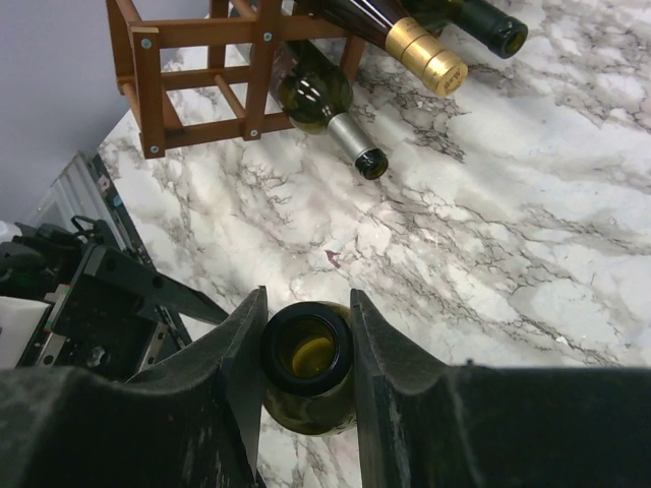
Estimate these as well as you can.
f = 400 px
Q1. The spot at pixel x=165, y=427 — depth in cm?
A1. 5.6

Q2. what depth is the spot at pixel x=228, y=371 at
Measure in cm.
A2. 8.7

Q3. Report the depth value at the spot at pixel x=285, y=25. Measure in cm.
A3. 36.8

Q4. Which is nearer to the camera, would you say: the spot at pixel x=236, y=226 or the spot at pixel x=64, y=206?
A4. spot at pixel x=236, y=226

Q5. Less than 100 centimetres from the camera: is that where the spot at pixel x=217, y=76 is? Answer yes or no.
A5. yes

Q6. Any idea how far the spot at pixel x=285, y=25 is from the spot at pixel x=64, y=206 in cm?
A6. 59.4

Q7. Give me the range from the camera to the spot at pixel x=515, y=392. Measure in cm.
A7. 3.2

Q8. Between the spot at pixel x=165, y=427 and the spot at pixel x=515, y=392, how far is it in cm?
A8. 4.7

